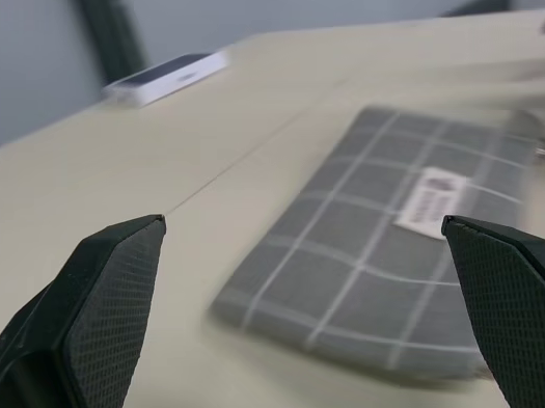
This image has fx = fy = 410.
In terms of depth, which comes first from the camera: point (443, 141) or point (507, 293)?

point (507, 293)

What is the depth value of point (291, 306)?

19.6cm

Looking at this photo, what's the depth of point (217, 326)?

19.6cm

